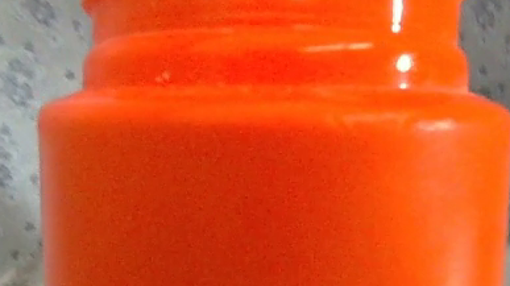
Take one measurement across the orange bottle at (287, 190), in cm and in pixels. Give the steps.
Physical size ≈ 5.1 cm
Endpoints: (42, 190), (508, 190)
Size in the image = 508 - 42 = 466 px
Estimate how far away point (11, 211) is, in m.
0.55
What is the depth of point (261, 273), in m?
0.05
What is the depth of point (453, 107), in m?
0.05
